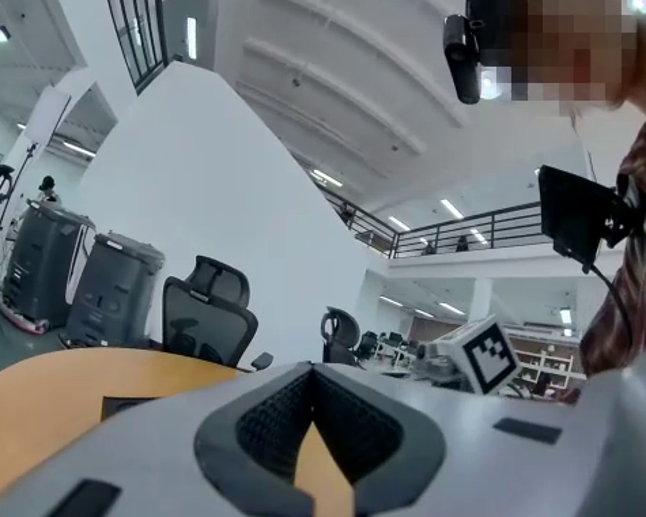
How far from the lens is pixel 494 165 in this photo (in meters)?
3.745

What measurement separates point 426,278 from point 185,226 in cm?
435.4

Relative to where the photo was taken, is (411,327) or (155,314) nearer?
(155,314)

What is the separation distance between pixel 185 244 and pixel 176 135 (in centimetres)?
141.8

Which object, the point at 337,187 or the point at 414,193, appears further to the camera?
the point at 337,187

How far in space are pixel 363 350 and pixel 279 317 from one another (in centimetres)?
392.7

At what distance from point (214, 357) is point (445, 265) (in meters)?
4.119

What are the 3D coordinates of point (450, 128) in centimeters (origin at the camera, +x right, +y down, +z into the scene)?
(333.1, -333.5, 434.3)

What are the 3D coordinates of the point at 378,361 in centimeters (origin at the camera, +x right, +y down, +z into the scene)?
(198.2, 359.9, 668.0)

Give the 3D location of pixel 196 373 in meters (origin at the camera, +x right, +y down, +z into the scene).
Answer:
(-0.465, 0.431, 0.625)

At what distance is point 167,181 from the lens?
1.930 m

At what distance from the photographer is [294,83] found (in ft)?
12.798

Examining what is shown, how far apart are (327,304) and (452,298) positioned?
4.515 metres

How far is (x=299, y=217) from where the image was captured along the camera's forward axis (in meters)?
2.607

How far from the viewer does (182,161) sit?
6.592 ft

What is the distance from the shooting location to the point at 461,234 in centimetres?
443.4

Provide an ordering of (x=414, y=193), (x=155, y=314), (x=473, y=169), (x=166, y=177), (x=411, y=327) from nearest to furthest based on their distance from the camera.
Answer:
(x=155, y=314), (x=166, y=177), (x=473, y=169), (x=414, y=193), (x=411, y=327)

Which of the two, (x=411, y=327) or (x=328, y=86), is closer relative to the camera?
(x=328, y=86)

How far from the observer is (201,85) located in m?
2.106

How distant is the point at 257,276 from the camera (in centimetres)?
232.5

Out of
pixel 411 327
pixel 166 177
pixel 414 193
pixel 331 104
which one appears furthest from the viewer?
pixel 411 327

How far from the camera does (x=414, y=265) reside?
444.7cm

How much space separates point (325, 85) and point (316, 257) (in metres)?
4.531
